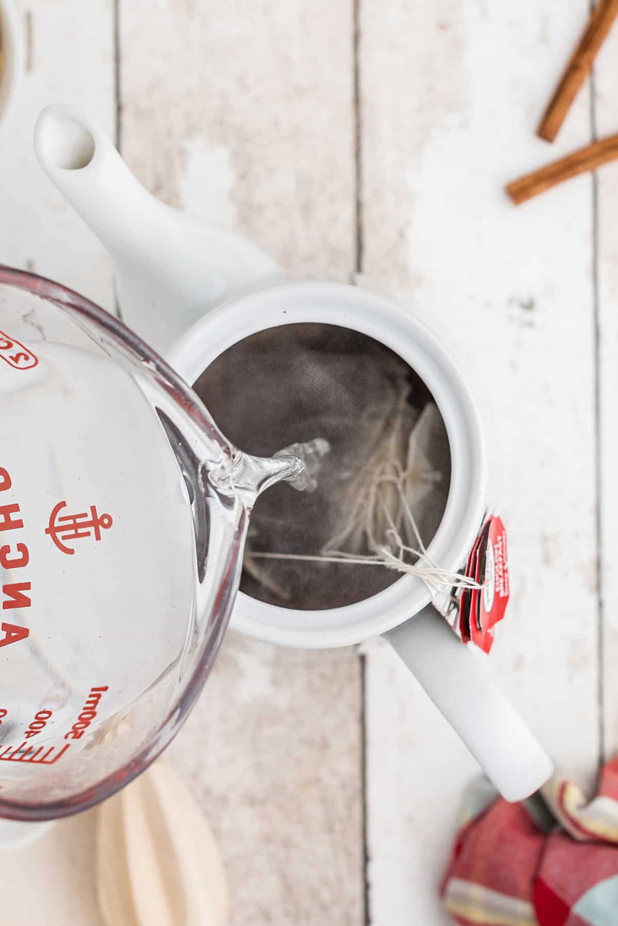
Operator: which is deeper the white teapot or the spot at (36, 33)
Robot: Looking at the white teapot and the spot at (36, 33), the one further back is the spot at (36, 33).
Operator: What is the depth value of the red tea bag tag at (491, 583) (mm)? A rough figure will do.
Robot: Relative to the camera, the red tea bag tag at (491, 583) sits at a depth of 381 mm.
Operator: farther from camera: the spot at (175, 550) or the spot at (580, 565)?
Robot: For the spot at (175, 550) versus the spot at (580, 565), the deeper object is the spot at (580, 565).
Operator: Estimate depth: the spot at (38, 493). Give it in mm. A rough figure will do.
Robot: Looking through the camera, the spot at (38, 493) is about 340 mm away.
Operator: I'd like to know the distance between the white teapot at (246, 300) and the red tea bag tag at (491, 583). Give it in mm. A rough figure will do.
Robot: A string stretched from the white teapot at (246, 300) to the red tea bag tag at (491, 583) would measure 109 mm.
